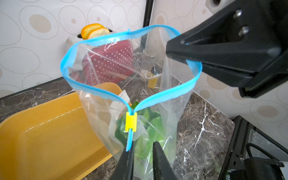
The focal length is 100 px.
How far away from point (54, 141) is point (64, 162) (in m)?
0.075

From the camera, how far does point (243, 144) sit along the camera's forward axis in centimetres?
42.6

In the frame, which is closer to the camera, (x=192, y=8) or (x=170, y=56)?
(x=170, y=56)

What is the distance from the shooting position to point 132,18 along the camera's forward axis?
2.030 feet

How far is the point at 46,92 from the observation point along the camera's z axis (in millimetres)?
431

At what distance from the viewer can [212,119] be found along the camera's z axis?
0.482 meters

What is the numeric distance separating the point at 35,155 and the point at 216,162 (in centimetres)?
59.1

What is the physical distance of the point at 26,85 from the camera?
44.4cm

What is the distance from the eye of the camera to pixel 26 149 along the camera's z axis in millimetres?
299

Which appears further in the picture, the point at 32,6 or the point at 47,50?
the point at 47,50

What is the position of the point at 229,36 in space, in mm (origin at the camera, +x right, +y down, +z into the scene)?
(87, -50, 101)

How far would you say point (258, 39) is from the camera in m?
0.073

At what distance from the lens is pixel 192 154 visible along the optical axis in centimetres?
37.2

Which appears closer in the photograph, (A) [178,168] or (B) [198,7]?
(A) [178,168]

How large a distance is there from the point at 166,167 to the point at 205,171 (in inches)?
15.98

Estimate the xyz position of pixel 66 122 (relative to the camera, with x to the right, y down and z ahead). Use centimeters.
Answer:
(-27.8, 11.0, 36.5)

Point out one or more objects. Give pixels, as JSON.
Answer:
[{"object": "small bottle", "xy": [151, 78]}, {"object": "yellow slider", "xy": [131, 121]}, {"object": "blue zip strip", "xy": [93, 90]}]

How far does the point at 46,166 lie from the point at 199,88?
74.2 centimetres
